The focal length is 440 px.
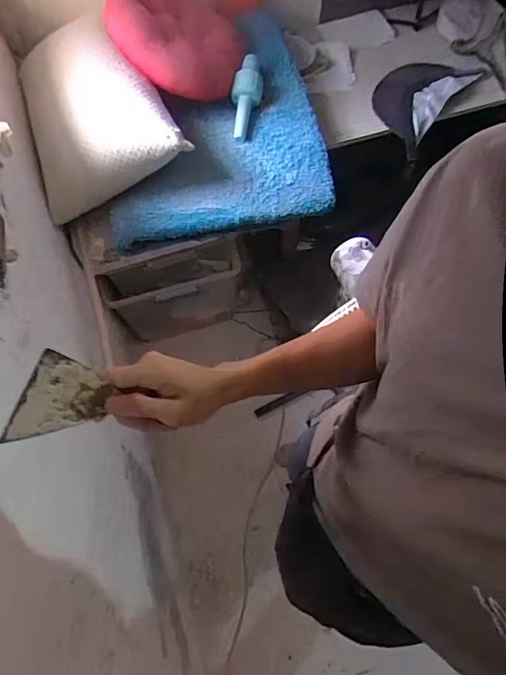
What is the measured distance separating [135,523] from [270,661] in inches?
23.60

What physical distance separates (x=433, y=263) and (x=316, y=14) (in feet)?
4.894

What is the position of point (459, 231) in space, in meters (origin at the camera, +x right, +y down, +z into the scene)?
(0.137, -0.070, 0.296)

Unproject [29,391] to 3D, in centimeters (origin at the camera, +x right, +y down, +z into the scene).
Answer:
(-17.3, 4.2, 33.9)

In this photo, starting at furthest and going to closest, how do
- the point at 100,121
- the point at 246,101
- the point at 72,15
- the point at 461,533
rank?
1. the point at 72,15
2. the point at 246,101
3. the point at 100,121
4. the point at 461,533

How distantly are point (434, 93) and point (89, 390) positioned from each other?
1.295 metres

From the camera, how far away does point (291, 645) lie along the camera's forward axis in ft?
4.108

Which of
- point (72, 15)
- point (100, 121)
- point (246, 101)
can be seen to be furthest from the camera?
point (72, 15)

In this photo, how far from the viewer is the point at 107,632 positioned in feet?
2.177

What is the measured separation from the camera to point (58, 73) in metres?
0.997

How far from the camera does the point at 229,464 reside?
1.438m

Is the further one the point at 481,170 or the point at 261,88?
the point at 261,88

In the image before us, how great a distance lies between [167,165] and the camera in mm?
1083

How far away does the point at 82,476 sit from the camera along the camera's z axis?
0.975 metres

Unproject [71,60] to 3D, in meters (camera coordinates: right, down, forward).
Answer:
(-0.412, -0.629, 0.990)

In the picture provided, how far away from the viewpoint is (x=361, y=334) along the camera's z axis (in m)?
0.486

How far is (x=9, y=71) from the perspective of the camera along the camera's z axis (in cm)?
105.1

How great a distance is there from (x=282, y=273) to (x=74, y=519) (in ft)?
3.824

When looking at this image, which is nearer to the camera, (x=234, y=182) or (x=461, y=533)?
(x=461, y=533)

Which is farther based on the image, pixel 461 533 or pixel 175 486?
pixel 175 486

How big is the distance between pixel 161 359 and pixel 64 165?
3.072ft

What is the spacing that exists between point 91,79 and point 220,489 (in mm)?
1185

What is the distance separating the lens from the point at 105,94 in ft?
3.327
